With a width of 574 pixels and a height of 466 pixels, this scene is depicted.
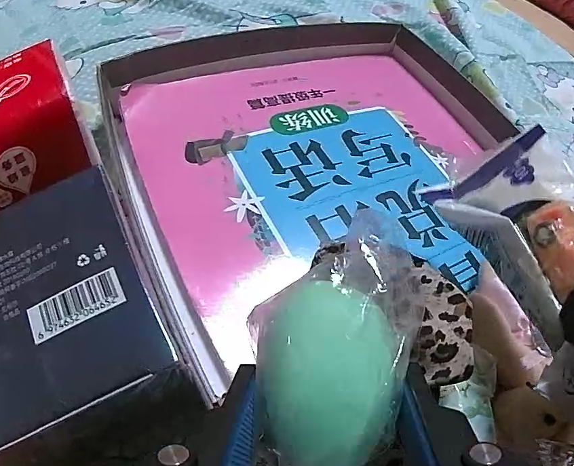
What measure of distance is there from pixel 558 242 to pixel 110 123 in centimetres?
20.4

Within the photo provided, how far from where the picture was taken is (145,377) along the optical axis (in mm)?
96

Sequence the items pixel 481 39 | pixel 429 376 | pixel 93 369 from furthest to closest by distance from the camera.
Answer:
pixel 481 39 > pixel 429 376 > pixel 93 369

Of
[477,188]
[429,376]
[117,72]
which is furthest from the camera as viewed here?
[117,72]

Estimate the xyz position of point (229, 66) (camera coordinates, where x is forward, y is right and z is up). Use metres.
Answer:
(0.257, -0.039, 0.109)

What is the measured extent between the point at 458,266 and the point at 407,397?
11.9cm

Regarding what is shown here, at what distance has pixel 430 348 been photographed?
12.0cm

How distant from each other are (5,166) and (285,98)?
0.176 meters

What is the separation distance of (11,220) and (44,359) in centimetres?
4.9

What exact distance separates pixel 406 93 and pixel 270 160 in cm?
12.6

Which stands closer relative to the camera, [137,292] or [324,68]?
[137,292]

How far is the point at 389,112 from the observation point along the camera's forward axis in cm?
26.5

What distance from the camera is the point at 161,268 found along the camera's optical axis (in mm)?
178

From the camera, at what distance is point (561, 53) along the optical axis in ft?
1.225

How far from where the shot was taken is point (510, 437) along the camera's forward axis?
0.129 metres

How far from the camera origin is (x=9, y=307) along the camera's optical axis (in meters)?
0.100

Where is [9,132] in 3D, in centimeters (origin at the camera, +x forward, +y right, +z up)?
(11.4, -9.3, 3.5)

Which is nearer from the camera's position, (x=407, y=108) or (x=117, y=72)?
(x=117, y=72)

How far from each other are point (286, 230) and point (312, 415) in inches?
4.35

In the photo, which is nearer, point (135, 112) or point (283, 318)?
point (283, 318)

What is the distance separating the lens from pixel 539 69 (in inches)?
13.81

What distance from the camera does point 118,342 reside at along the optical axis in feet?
0.327

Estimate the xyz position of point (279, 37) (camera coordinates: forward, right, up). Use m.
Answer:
(0.263, -0.007, 0.134)
